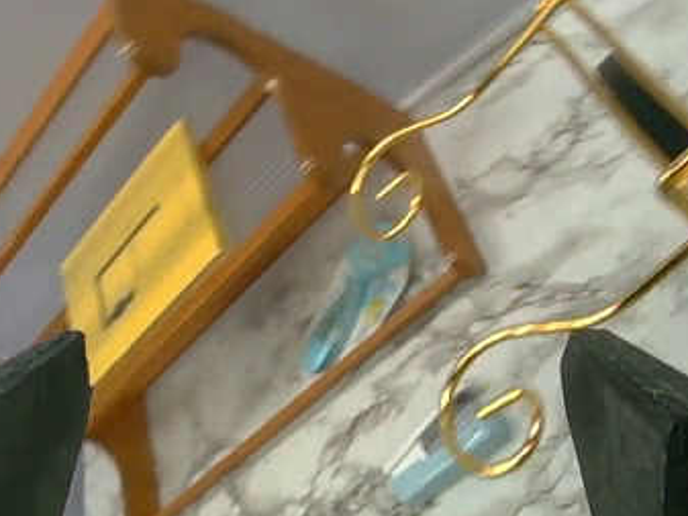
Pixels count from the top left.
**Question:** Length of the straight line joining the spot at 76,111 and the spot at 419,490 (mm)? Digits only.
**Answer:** 374

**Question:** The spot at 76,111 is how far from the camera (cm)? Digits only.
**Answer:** 58.1

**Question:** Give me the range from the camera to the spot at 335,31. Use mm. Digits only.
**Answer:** 675

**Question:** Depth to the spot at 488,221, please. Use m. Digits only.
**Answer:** 0.644

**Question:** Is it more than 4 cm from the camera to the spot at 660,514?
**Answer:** Yes

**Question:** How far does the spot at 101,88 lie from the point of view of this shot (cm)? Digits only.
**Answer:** 55.8

